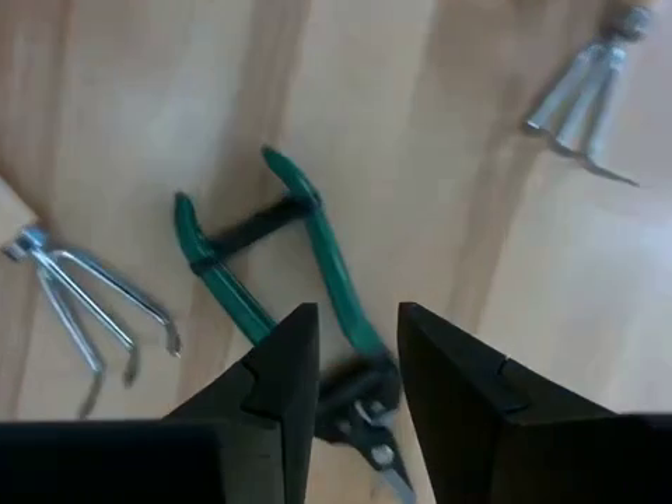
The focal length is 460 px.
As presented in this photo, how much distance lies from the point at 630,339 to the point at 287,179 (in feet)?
0.582

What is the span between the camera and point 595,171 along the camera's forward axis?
0.639 feet

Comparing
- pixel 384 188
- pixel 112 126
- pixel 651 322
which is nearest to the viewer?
pixel 112 126

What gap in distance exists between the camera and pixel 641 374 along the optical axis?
22.2 cm

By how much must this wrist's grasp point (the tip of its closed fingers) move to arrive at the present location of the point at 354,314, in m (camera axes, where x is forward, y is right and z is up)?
(0.068, 0.000, -0.006)

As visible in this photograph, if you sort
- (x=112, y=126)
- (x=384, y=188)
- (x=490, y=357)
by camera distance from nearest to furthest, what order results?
(x=490, y=357) < (x=112, y=126) < (x=384, y=188)

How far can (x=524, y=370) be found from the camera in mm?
73

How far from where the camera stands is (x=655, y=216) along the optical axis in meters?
0.205

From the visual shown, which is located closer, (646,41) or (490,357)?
(490,357)

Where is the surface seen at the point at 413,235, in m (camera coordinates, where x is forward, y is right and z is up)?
(0.186, 0.031, 0.007)

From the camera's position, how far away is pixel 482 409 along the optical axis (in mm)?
64

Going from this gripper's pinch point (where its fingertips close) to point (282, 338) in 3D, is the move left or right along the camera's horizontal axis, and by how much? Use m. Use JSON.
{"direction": "left", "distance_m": 0.018}

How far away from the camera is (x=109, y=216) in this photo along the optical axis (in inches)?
6.37

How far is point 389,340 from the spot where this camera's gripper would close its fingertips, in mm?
87

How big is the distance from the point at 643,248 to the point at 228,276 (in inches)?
7.18

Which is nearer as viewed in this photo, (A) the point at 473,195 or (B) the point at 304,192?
(B) the point at 304,192

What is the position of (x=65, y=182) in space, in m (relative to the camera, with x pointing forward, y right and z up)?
(0.157, -0.095, 0.024)

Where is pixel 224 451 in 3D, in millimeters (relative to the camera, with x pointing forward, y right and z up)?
(35, -9, -16)

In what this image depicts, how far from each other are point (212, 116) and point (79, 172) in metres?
0.050

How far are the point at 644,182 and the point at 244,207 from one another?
17.2cm

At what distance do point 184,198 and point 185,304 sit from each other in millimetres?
41

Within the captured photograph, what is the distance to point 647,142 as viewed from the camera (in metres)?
0.196

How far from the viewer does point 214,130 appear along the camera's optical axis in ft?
0.534

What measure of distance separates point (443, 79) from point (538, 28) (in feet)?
0.141

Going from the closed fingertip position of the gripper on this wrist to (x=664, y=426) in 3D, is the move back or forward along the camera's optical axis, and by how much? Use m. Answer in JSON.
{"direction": "back", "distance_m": 0.074}

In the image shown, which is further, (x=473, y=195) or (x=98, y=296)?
(x=473, y=195)

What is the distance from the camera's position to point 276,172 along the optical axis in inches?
6.60
